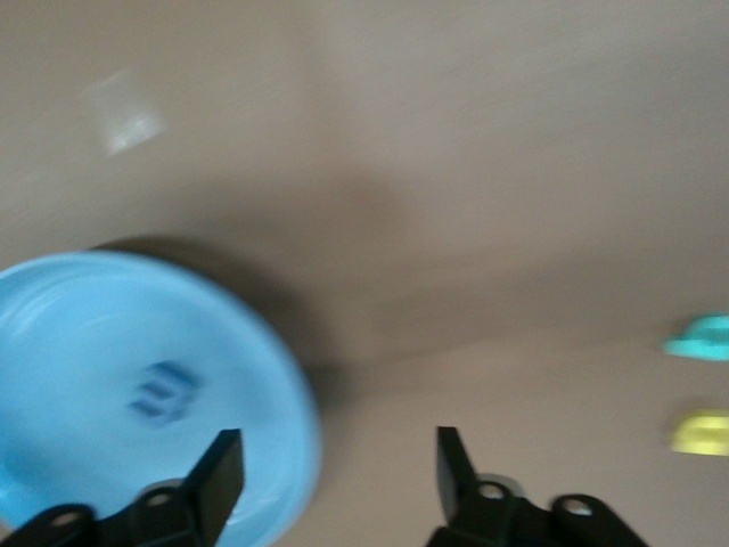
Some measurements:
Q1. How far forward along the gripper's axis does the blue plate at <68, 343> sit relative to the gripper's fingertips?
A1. Around 3.0 in.

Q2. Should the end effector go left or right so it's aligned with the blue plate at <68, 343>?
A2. Left.

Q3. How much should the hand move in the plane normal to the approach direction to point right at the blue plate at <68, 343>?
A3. Left: 6.0 in, up: 0.8 in.

